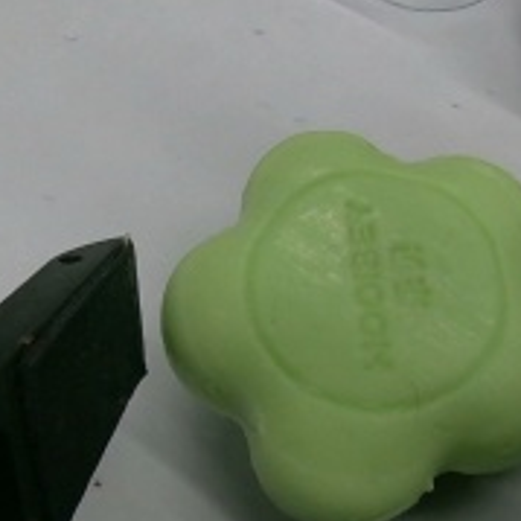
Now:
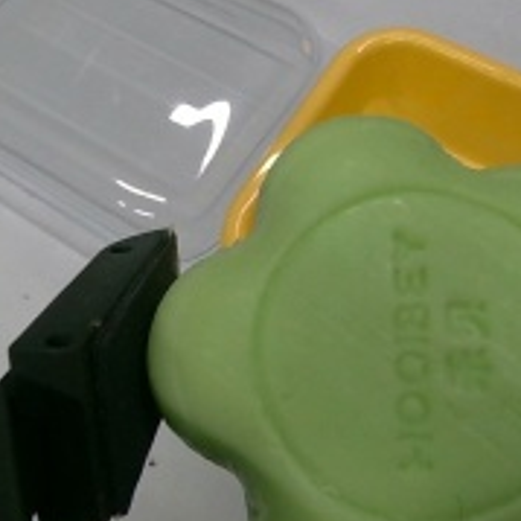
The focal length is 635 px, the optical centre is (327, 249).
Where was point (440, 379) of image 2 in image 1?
moved
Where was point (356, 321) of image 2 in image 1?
moved
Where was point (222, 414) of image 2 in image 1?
moved
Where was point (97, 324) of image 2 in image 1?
on the gripper
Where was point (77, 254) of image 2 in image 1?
out of view
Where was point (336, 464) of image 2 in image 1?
moved
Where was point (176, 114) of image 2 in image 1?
out of view
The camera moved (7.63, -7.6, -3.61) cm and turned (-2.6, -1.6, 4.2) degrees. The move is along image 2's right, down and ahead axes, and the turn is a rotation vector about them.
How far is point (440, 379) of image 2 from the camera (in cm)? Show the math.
Match in image 1: it moved, so can't triangulate
Estimated depth ≈ 6.6 cm
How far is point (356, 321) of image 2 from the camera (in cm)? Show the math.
Match in image 1: it moved, so can't triangulate
Estimated depth ≈ 6.7 cm
